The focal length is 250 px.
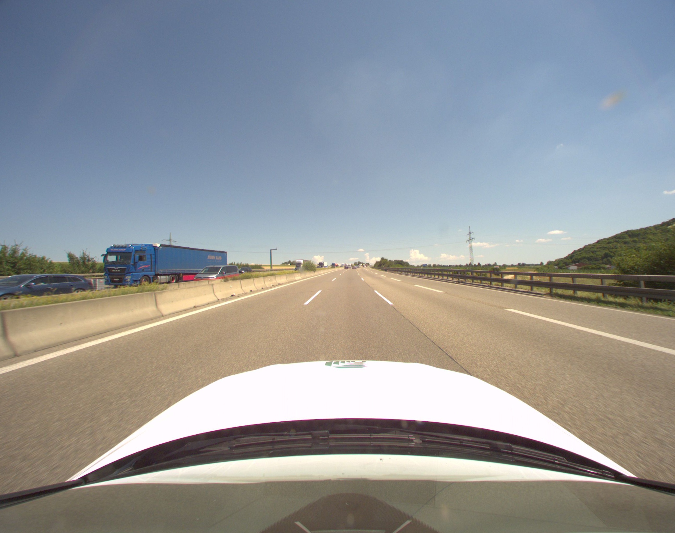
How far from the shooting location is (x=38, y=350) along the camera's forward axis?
15.6 ft

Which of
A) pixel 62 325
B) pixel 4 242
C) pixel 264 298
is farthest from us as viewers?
pixel 4 242

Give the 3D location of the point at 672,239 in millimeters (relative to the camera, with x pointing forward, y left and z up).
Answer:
(10484, -13720, 1041)

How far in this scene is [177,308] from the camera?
8.78 m

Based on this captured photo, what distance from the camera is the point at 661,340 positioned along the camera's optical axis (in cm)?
496

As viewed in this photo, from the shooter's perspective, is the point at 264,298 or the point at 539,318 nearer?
the point at 539,318

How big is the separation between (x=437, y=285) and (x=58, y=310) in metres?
20.2

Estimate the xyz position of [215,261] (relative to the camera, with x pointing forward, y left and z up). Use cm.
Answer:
(3423, 1717, 52)

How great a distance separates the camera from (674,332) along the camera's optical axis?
5553 mm

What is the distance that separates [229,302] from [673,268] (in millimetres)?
18763

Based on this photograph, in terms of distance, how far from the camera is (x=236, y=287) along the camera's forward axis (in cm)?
1390

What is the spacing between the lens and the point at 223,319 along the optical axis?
7.36m

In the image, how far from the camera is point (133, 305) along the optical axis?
7.12 m

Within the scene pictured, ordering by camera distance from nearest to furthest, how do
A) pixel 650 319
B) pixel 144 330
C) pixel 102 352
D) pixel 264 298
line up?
pixel 102 352 < pixel 144 330 < pixel 650 319 < pixel 264 298

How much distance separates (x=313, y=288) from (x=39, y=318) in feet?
45.2

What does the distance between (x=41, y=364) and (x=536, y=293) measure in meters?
17.6

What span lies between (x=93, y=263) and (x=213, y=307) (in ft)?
102

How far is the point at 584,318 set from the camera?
709 centimetres

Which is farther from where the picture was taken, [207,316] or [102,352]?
[207,316]

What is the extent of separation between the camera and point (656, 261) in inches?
428

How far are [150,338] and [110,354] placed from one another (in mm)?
915

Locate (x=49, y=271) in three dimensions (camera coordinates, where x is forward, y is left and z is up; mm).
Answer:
(26419, 30570, -698)

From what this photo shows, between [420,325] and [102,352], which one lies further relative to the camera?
[420,325]
